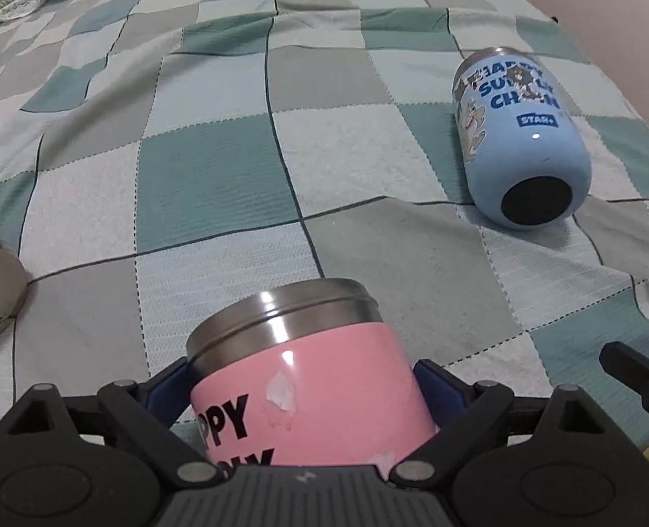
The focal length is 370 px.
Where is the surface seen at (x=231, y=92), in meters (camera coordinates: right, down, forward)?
(-0.074, -0.139, 0.275)

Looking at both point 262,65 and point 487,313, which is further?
point 262,65

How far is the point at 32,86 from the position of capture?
30.1cm

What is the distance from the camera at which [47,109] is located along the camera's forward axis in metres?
0.26

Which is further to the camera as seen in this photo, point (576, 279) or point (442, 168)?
point (442, 168)

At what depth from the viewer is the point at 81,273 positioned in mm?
194

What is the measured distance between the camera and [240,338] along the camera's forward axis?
10.7cm

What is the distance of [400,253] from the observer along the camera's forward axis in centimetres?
20.5

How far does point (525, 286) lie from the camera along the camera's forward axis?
0.646 feet

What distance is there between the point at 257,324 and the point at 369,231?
11.8cm

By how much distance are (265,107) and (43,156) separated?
0.19 m

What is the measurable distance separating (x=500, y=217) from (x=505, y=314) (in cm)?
5.8

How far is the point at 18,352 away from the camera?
16.6 centimetres

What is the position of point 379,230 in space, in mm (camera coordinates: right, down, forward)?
(31, -19, 212)

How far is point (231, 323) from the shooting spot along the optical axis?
0.11 metres

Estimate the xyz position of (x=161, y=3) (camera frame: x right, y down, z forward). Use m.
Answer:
(-0.216, -0.356, 0.382)

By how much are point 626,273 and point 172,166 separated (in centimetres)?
32.4

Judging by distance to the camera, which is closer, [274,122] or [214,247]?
[214,247]

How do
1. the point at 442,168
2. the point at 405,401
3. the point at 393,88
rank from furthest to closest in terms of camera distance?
1. the point at 393,88
2. the point at 442,168
3. the point at 405,401

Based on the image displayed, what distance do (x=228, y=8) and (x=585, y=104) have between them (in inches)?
16.25

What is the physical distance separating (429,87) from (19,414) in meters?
0.34

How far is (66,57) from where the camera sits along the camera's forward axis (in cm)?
32.6

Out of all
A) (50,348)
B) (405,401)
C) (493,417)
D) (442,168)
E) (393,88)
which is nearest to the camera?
(493,417)
